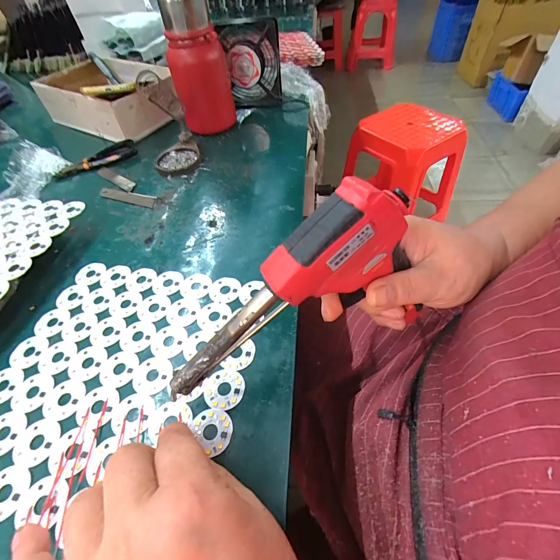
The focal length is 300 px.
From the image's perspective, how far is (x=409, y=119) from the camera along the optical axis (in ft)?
3.43

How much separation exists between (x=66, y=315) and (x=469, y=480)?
343mm

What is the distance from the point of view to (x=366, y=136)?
1092 millimetres

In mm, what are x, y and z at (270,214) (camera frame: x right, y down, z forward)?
(-11, -79, 363)

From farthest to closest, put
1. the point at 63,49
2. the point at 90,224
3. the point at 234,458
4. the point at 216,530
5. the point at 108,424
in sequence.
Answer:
the point at 63,49 → the point at 90,224 → the point at 108,424 → the point at 234,458 → the point at 216,530

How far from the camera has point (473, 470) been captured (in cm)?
16.4

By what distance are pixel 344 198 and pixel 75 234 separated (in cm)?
35.5

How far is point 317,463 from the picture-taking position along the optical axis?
0.999ft

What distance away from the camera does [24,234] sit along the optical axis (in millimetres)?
334

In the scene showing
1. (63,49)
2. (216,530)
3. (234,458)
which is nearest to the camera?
(216,530)

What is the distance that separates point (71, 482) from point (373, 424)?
232 mm

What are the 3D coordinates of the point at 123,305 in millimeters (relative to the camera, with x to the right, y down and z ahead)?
(-151, 25, 293)

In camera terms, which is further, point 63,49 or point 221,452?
point 63,49

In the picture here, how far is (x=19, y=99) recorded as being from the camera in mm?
943

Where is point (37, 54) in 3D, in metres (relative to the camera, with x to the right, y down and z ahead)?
(-0.664, -0.615, 0.827)

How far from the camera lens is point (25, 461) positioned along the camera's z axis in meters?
0.21

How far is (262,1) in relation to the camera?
1563 millimetres

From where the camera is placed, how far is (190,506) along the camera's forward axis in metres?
0.12

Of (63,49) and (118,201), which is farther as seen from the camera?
(63,49)

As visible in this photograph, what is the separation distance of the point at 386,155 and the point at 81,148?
3.393 feet

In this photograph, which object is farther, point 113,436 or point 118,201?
point 118,201

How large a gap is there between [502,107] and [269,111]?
1.95 metres

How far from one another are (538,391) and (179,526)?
171 mm
